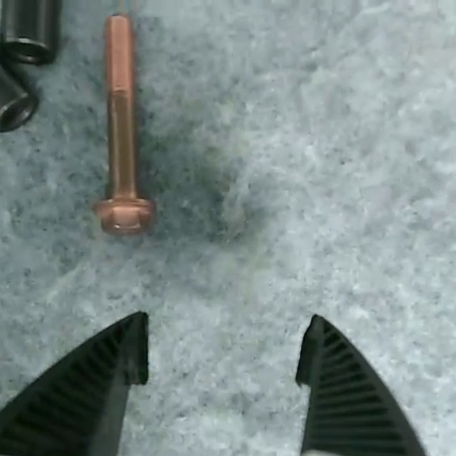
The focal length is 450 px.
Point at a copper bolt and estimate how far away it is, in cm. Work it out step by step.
Location: (119, 109)
Edges: (123, 234), (133, 41)
Apparent size = √((133 - 123)² + (234 - 41)²) = 193 px
Physical size ≈ 6.6 cm
Depth = focal length · physical size / apparent size = 450 · 6.6 / 193 = 15.4 cm
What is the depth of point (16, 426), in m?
0.083
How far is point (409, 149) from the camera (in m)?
0.166
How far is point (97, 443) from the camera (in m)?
0.086
